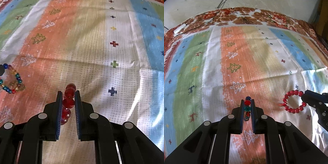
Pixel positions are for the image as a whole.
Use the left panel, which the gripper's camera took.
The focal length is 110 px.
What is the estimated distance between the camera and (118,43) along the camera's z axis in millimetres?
241

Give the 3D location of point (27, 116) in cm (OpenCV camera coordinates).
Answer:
(-9.9, 6.6, 18.3)

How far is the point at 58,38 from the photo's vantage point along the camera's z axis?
257 mm

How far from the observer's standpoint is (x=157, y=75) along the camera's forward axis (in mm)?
201

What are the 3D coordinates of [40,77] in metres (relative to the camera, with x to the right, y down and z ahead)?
(-0.085, -0.007, 0.217)

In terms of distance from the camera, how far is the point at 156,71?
0.672 feet

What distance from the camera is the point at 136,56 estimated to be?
0.730ft

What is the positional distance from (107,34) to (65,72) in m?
0.140

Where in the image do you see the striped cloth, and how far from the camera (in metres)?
[125, 40], 0.245 metres

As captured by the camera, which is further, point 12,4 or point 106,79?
point 12,4

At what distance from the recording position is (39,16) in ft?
0.997

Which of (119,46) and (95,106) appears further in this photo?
(119,46)

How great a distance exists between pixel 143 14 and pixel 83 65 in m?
0.306

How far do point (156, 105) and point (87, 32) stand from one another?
0.750 feet

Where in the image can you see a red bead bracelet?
(69, 103)

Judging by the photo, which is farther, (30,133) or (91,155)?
(91,155)

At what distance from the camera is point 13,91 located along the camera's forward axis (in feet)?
0.661

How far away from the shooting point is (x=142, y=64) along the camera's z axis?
213 millimetres

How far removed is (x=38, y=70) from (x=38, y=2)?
33.3 cm
